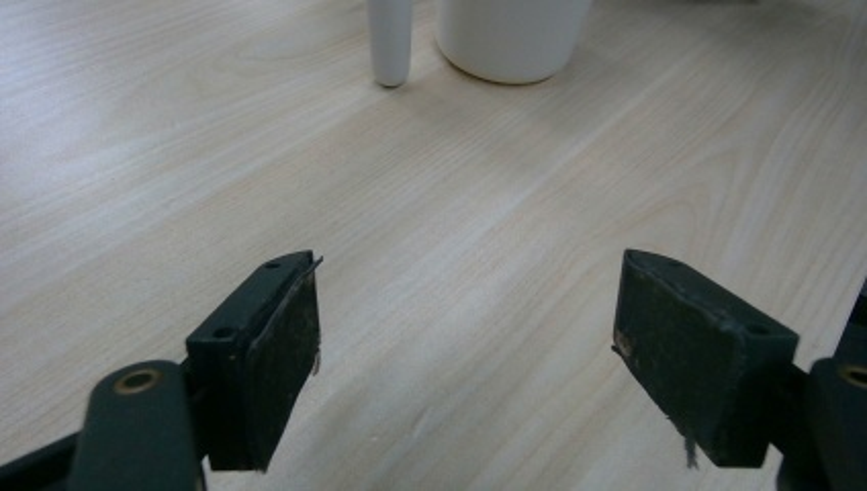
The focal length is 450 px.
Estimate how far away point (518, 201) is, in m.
0.175
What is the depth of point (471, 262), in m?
0.156
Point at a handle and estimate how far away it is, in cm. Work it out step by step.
Pixel: (387, 68)
Opposite edges: (371, 43), (409, 43)
Size in pixels = 409 - 371 = 38 px
Physical size: about 1.7 cm
Depth = focal length * physical size / size in pixels = 450 * 1.7 / 38 = 20.1 cm
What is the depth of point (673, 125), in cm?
21.1
